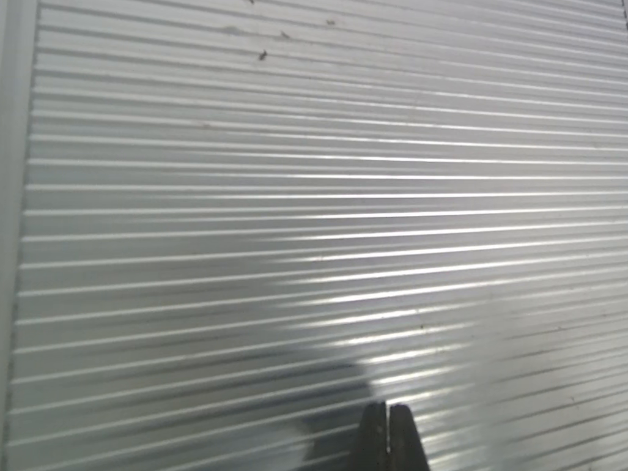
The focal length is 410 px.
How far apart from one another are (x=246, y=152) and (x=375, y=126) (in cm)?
3.7

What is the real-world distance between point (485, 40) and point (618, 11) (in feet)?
0.24

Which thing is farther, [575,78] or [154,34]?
[575,78]

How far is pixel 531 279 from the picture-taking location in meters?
0.12

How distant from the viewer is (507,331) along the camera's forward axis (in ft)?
0.39

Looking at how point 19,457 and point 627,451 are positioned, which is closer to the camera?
point 19,457

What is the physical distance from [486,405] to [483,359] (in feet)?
0.04

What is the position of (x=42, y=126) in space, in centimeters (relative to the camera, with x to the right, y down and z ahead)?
(-6.1, -2.4, 10.1)

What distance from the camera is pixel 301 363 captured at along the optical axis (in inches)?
4.13

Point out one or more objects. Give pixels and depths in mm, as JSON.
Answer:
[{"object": "small silver poker set case", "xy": [310, 202], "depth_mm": 109}]

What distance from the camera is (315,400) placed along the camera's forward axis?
0.10 m

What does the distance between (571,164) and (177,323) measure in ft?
0.43

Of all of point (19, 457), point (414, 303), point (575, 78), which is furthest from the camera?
point (575, 78)

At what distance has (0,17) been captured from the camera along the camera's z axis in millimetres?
102

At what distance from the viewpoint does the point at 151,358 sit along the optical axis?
0.324 feet

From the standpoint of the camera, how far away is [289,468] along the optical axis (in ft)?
0.33

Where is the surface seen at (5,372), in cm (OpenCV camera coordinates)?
(-6.0, 2.5, 9.4)

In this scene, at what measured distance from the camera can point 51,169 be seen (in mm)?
100
